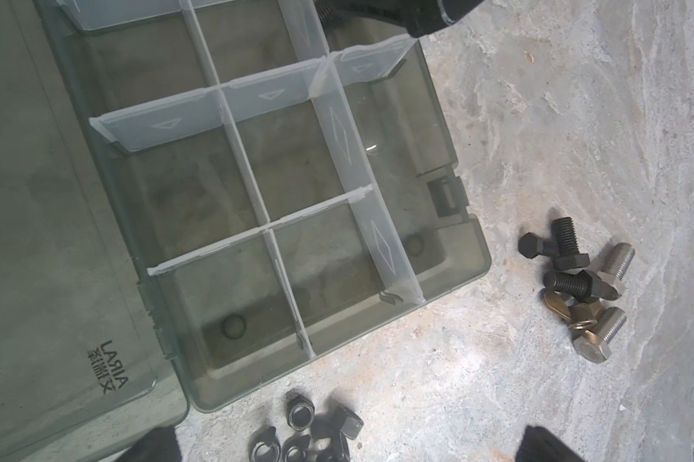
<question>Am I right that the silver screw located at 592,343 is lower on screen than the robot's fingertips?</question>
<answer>No.</answer>
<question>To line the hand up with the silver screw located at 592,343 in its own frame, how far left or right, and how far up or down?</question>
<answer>Right 20.5 cm, then down 12.3 cm.</answer>
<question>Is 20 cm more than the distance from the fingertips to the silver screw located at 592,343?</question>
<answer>No.</answer>
